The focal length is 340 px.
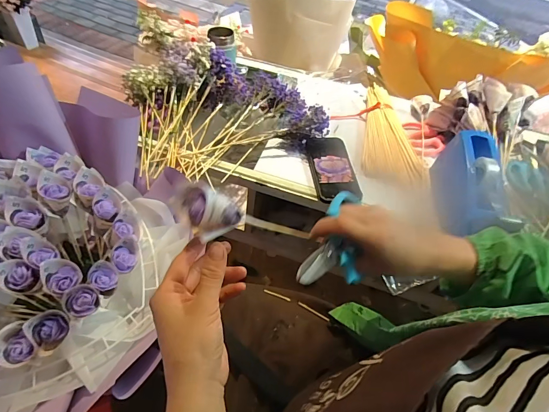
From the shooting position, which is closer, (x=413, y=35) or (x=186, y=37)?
(x=413, y=35)

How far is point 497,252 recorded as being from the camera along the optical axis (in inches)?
14.13

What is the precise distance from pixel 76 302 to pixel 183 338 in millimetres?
221

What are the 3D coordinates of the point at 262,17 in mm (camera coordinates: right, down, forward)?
(-43, -665, 1185)

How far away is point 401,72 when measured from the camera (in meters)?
0.944

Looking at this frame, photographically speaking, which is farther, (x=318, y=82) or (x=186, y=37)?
(x=186, y=37)

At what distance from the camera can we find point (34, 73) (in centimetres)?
45.7

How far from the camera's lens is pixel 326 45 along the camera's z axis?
125.9 cm

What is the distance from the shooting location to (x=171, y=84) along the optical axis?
0.651 meters

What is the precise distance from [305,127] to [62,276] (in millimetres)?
453

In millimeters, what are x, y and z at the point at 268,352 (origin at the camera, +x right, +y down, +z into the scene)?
(-10, 227, 529)

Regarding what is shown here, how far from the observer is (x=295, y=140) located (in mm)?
662

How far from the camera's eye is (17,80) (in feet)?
1.431

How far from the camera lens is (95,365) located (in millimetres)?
402

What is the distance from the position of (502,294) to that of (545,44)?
0.795m

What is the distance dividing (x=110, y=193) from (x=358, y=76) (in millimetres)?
661

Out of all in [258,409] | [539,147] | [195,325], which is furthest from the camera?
[539,147]

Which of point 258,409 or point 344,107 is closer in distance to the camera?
point 258,409

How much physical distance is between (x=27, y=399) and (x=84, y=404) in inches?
2.28

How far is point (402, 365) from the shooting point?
0.852ft

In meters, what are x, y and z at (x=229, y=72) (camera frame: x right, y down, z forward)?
(-0.089, -0.262, 0.657)

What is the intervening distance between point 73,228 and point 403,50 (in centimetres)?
87.0

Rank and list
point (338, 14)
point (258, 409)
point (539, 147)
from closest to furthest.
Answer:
point (258, 409) → point (539, 147) → point (338, 14)
